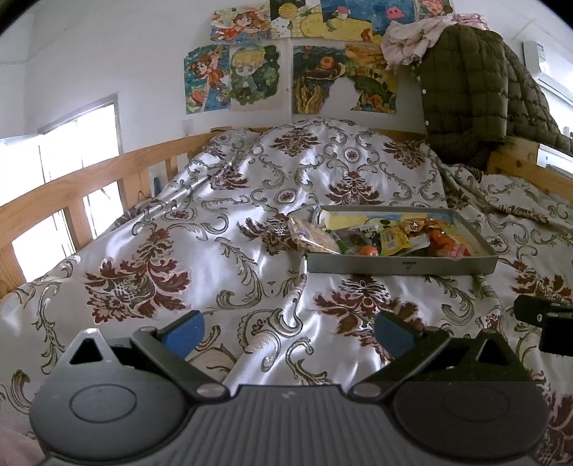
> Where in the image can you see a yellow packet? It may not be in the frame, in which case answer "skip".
394,239
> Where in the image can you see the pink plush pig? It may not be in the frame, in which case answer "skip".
skip
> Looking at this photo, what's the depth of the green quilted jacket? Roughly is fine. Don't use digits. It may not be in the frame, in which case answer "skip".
Sixty-seven centimetres.
